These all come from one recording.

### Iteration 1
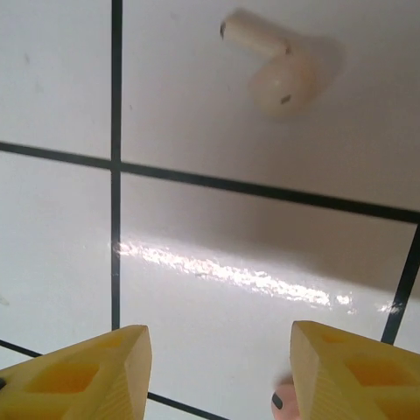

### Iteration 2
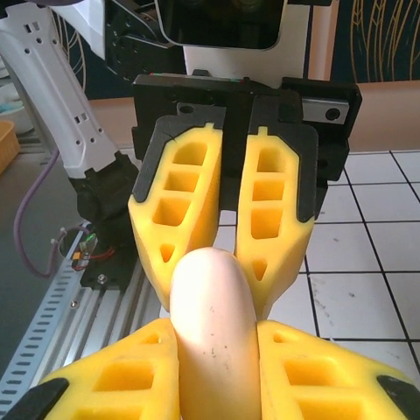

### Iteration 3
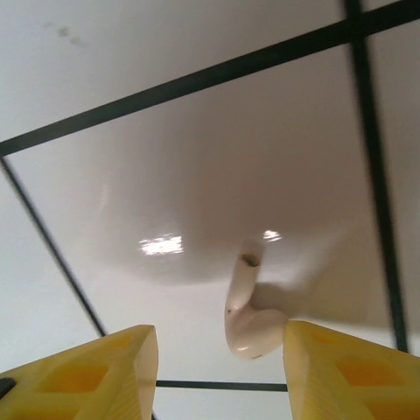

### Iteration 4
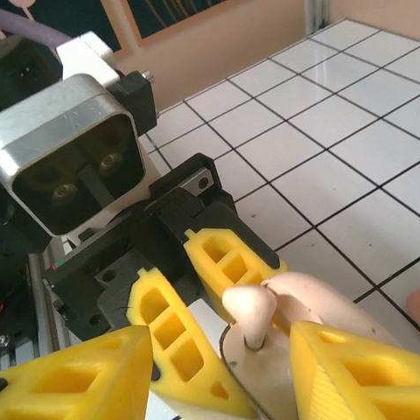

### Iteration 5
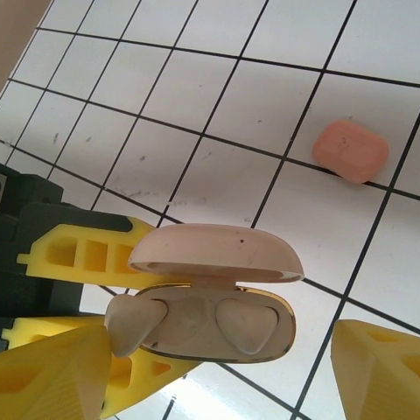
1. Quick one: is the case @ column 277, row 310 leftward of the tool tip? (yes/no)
no
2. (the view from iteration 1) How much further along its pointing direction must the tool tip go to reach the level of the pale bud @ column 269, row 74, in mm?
29 mm
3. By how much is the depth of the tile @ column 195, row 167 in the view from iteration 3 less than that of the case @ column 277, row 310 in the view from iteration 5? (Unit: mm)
22 mm
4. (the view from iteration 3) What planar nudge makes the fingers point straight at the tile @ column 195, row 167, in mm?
left 6 mm, up 44 mm
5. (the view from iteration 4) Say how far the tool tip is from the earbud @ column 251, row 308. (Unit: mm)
15 mm
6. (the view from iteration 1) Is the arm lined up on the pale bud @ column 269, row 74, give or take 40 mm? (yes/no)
no
